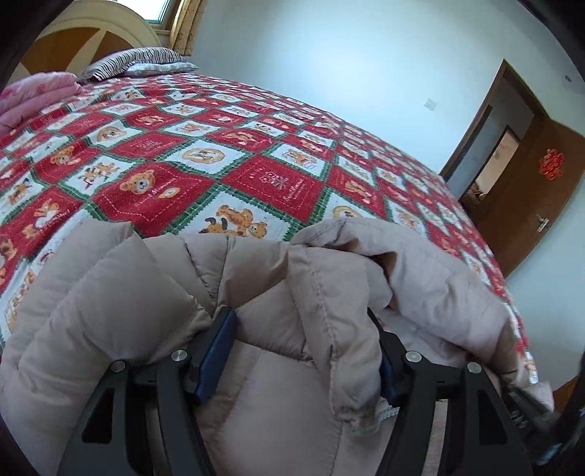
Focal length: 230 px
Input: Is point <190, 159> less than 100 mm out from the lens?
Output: nope
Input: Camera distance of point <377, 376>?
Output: 68 mm
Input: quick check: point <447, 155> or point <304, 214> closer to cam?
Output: point <304, 214>
